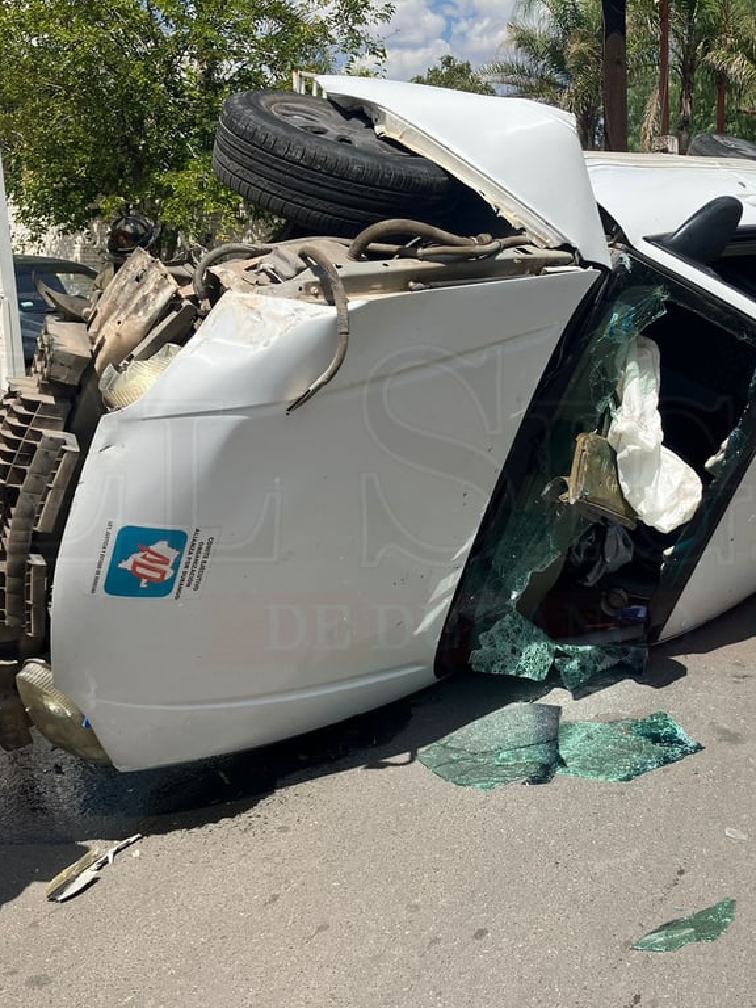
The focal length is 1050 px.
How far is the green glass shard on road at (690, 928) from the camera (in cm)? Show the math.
Opposite edges: (634, 949), (736, 910)
Real size ≈ 28.1 cm
Apparent size = √((736 − 634)² + (949 − 910)²) = 109 px
Depth = focal length × real size ÷ apparent size = 1050 × 28.1 ÷ 109 = 270.7 cm
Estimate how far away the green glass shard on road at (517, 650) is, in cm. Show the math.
Opposite edges: (470, 655), (554, 655)
Real size ≈ 31.3 cm
Apparent size = 554 − 470 = 84 px
Depth = focal length × real size ÷ apparent size = 1050 × 31.3 ÷ 84 = 391.2 cm
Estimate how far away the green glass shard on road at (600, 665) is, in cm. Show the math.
Opposite edges: (552, 667), (645, 667)
Real size ≈ 36.6 cm
Apparent size = 645 − 552 = 93 px
Depth = focal length × real size ÷ apparent size = 1050 × 36.6 ÷ 93 = 413.2 cm
